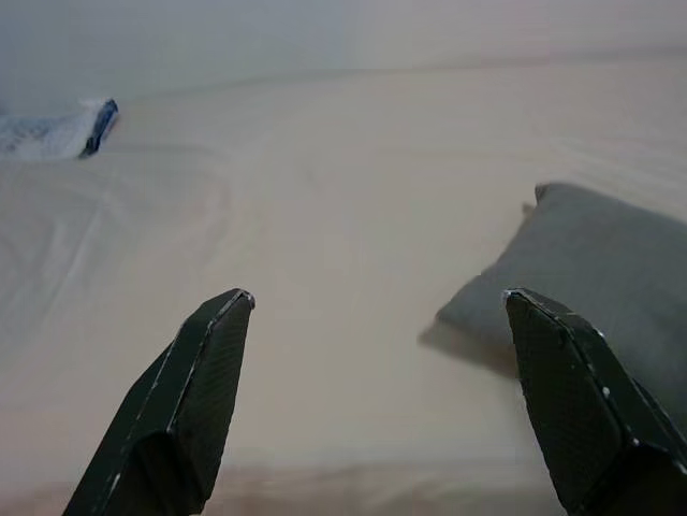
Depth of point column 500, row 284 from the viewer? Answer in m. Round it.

0.42

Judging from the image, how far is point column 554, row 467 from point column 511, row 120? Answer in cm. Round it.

80

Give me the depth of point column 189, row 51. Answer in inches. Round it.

36

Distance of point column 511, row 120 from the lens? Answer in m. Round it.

0.79

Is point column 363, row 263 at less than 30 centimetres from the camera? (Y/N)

N

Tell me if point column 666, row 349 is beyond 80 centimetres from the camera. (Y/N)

N

